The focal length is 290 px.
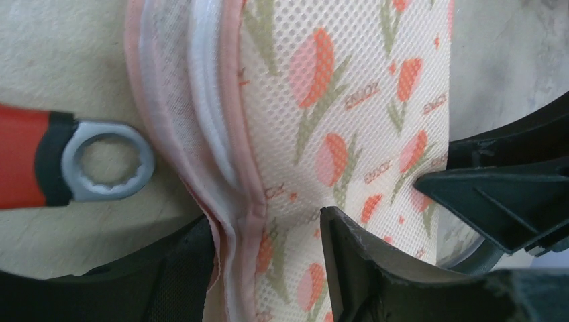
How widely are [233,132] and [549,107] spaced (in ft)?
0.743

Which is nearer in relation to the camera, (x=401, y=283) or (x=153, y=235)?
(x=401, y=283)

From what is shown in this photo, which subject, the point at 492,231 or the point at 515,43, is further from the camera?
the point at 515,43

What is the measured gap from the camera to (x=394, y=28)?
0.135 m

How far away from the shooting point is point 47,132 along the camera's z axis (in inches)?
3.63

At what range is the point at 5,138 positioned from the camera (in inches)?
3.41

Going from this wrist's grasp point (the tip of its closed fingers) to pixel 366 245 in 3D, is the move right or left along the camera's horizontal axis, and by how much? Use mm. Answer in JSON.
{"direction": "right", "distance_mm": 33}

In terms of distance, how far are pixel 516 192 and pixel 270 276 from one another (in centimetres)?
16.2

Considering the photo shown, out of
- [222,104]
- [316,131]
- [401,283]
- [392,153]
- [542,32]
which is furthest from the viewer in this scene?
[542,32]

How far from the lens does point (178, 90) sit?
4.17 inches

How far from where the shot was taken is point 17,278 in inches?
1.56

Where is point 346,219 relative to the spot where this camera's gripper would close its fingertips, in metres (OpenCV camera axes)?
(0.033, -0.001, -0.024)

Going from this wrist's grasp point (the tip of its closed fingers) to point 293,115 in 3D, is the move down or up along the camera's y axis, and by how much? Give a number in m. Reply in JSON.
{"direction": "up", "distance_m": 0.045}

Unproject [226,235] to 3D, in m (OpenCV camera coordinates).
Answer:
(-0.029, 0.033, 0.133)

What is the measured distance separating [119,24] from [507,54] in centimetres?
33.8

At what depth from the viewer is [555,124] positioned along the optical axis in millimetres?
191

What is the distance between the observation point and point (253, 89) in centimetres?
10.9

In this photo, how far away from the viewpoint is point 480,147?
20.9 cm

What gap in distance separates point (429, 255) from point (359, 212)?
3.71 inches

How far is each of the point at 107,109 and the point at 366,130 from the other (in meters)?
0.117

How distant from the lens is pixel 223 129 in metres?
0.113

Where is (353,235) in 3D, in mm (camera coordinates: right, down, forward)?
(23, 26, 104)

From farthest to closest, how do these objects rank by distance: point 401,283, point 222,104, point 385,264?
1. point 222,104
2. point 385,264
3. point 401,283

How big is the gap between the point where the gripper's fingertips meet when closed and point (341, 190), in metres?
0.038

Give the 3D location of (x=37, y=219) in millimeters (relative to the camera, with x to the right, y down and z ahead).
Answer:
(-95, 21, 108)

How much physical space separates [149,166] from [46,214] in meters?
0.041
